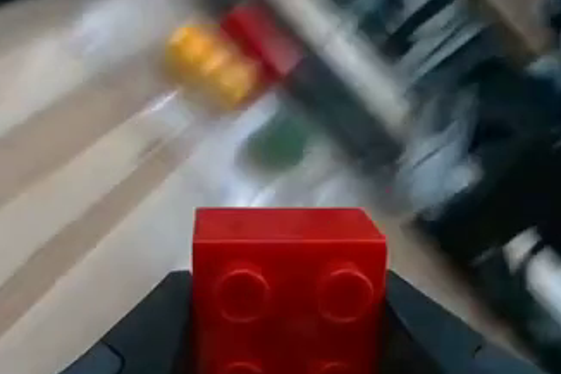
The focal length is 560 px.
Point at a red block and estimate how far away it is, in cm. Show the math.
Pixel: (248, 26)
Edges: (235, 9), (290, 71)
Size in pixels = sqrt((290 - 235)^2 + (71 - 9)^2) = 83 px
Real size ≈ 6.8 cm
Depth = focal length * real size / size in pixels = 560 * 6.8 / 83 = 45.9 cm
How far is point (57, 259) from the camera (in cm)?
26.9
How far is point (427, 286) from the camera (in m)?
0.461
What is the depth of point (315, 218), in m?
0.101
